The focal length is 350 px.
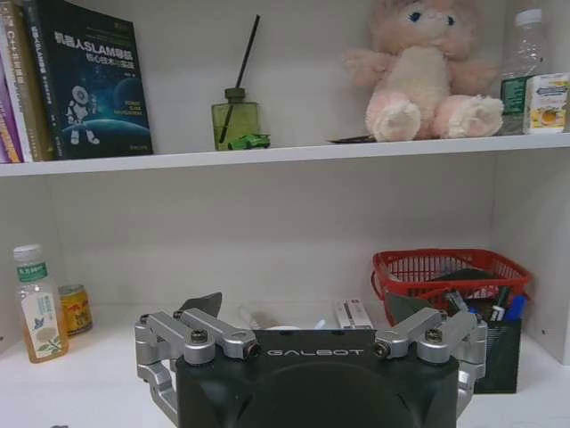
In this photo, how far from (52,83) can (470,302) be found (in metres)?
0.69

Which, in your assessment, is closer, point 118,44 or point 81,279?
point 118,44

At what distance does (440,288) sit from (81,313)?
636mm

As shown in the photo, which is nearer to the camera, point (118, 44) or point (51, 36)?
point (51, 36)

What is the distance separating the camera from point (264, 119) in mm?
681

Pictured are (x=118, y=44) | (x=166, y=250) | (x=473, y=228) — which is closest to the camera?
(x=118, y=44)

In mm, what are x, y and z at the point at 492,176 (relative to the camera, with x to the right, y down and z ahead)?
(396, -82, 675)

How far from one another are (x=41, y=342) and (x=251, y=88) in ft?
1.87

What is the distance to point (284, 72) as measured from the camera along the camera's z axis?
65.9cm

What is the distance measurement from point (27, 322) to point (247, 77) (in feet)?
1.85

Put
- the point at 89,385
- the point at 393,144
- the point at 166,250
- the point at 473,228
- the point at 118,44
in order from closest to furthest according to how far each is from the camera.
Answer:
the point at 393,144 → the point at 89,385 → the point at 118,44 → the point at 473,228 → the point at 166,250

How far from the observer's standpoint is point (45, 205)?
0.72m

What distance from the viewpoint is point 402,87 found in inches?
21.32

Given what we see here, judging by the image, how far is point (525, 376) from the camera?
1.603ft

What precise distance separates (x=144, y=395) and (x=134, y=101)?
0.50 metres

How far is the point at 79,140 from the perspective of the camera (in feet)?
1.82

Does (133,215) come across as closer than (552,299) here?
No

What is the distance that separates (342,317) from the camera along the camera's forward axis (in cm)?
63.6

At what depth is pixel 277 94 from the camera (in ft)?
2.19

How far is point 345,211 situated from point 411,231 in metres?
0.14

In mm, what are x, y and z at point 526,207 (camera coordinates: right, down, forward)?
(398, -20, 579)

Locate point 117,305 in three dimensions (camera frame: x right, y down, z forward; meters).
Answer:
(-0.379, 0.192, 0.782)

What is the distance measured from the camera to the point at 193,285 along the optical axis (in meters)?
0.76
